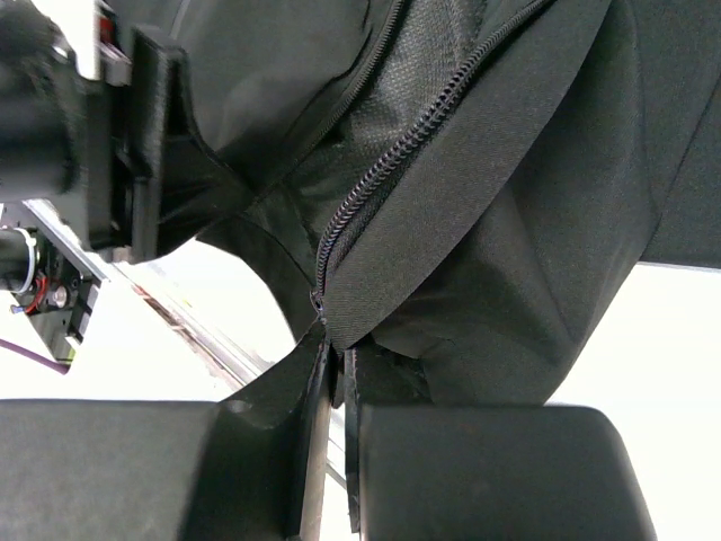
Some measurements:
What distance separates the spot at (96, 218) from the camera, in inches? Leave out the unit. 7.0
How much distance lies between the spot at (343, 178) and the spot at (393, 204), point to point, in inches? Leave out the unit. 4.6
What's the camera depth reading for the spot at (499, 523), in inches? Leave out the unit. 1.1
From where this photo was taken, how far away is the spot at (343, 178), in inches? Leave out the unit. 9.5
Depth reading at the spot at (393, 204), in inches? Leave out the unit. 5.1
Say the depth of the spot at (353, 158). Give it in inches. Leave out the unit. 9.4
